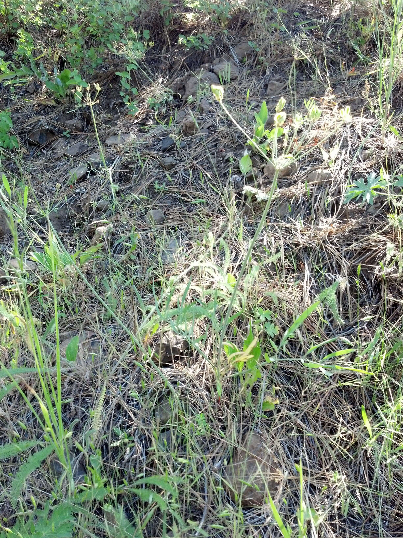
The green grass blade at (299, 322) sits 1.01 metres from the camera.
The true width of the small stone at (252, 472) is 0.09 metres.
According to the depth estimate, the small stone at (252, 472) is 0.94 metres from the camera.
